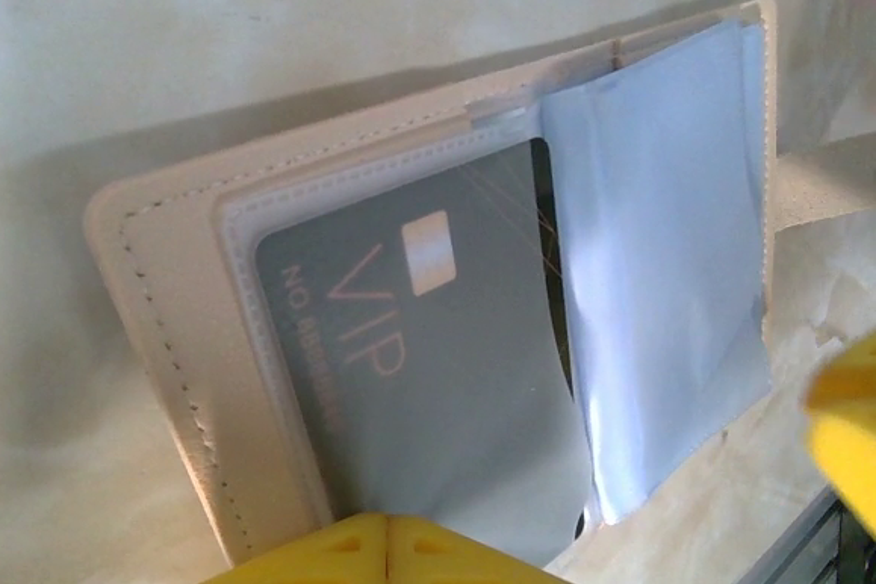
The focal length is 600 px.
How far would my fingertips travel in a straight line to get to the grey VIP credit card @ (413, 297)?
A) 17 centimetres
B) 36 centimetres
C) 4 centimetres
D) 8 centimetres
C)
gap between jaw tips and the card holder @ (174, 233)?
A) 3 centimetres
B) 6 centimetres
B)
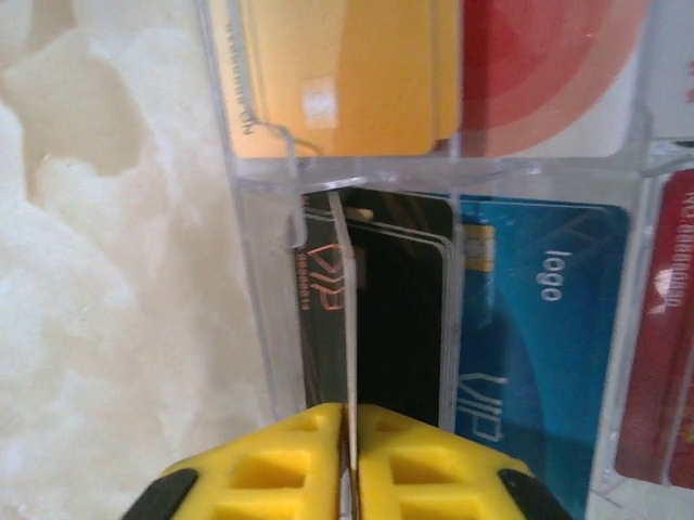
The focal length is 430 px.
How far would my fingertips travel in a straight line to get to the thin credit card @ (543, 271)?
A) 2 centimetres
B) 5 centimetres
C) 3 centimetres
B)
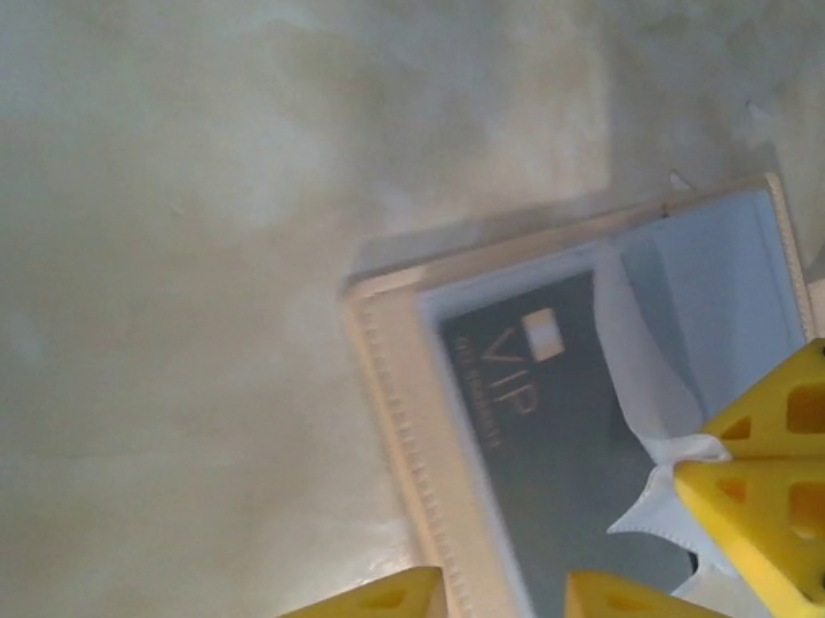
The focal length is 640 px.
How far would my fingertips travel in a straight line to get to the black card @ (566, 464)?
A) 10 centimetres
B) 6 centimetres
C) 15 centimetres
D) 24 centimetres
B)
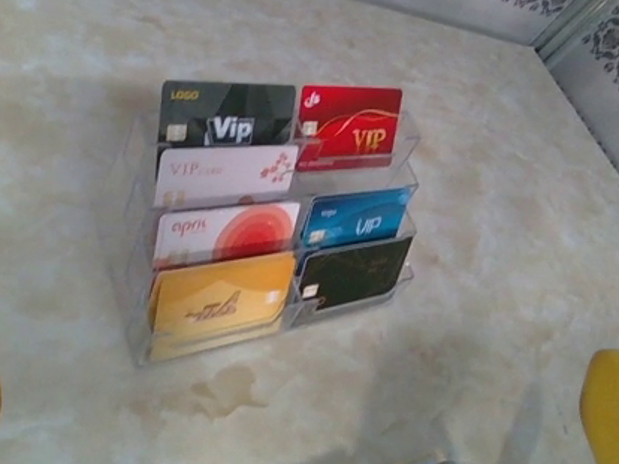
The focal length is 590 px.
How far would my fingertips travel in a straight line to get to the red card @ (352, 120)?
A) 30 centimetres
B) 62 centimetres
A)
